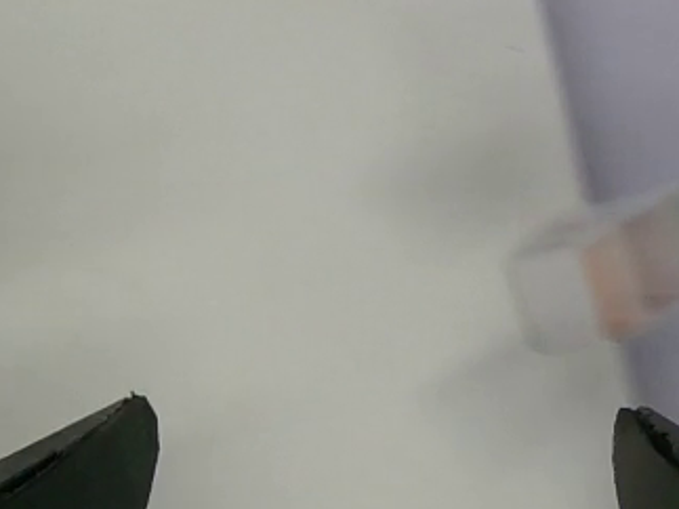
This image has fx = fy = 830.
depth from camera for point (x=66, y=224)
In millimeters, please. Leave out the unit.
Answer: 429
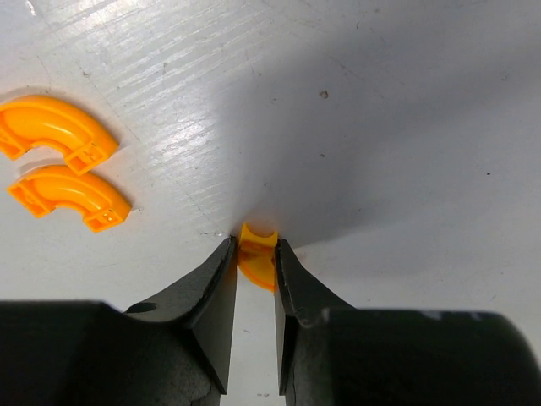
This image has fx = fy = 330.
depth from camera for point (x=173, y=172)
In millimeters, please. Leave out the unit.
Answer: 128
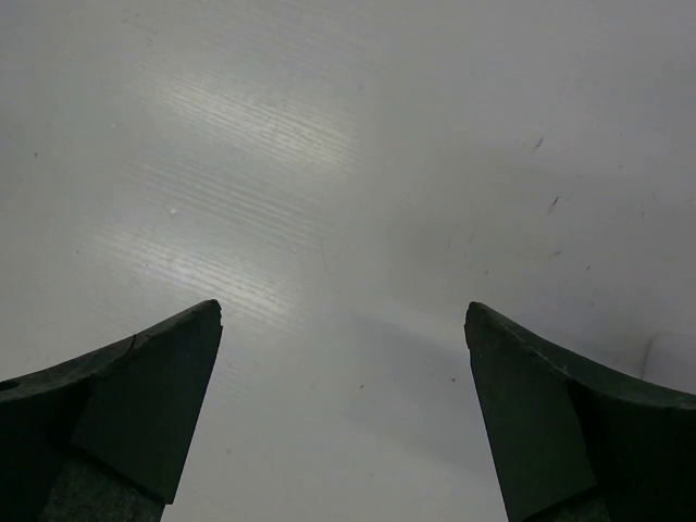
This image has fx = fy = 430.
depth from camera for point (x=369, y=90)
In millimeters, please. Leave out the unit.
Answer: 258
